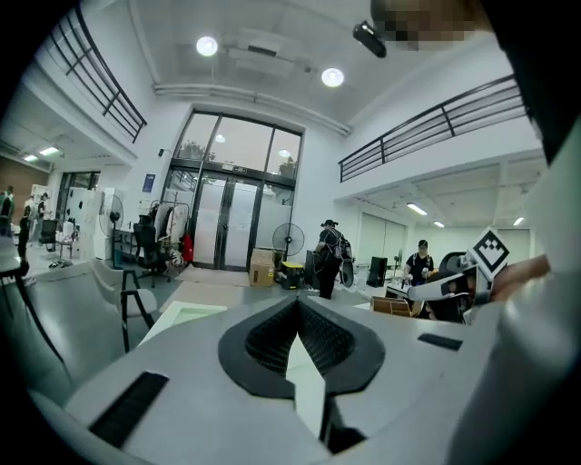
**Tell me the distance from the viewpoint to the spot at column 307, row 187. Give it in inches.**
143.4 inches

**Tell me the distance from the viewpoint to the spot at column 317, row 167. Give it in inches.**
147.8 inches

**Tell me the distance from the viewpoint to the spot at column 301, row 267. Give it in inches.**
111.2 inches

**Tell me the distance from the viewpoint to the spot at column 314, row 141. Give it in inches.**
147.0 inches

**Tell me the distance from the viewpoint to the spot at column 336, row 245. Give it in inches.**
87.1 inches

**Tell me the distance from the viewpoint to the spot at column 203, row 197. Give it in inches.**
118.0 inches

